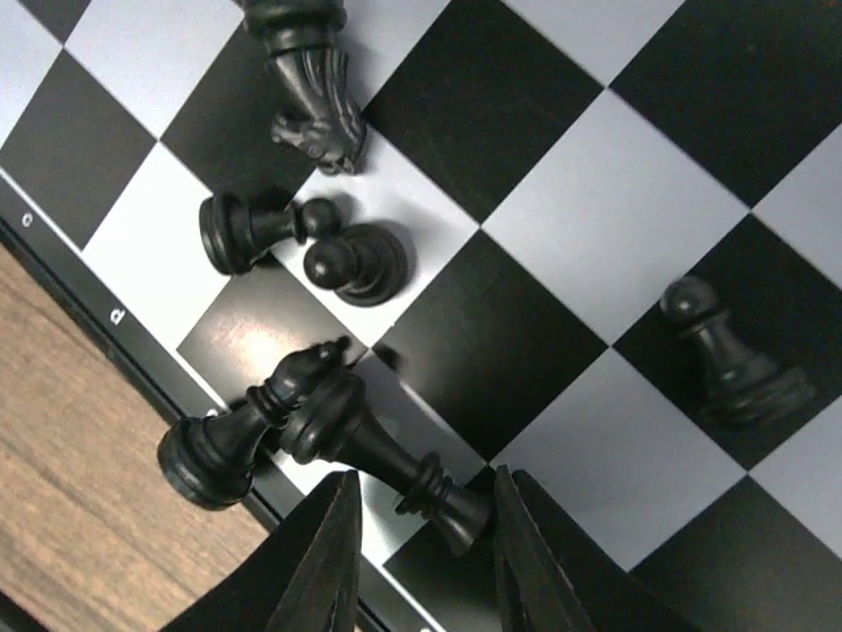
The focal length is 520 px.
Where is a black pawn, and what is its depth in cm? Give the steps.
Location: (750, 389)
Edge pixels: (660, 308), (778, 417)
Size in the image = √((778 − 660)² + (417 − 308)²) = 161 px
Physical size ≈ 2.5 cm
Depth = focal length × physical size / size in the image = 520 × 2.5 / 161 = 8.1 cm
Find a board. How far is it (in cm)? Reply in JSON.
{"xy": [571, 157], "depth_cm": 9.0}
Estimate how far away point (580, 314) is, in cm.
9.1
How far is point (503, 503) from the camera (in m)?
0.085
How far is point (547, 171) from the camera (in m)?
0.091
